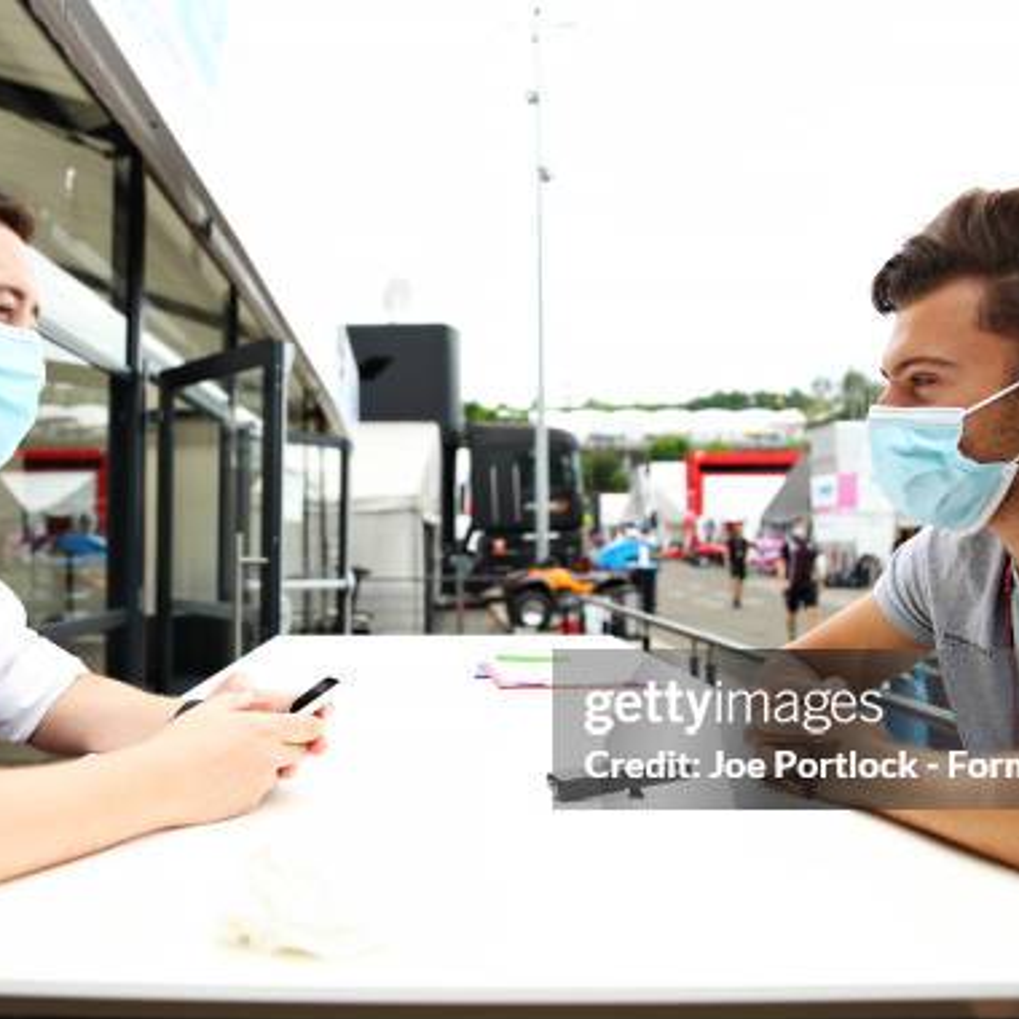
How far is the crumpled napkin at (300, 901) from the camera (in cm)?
68.9
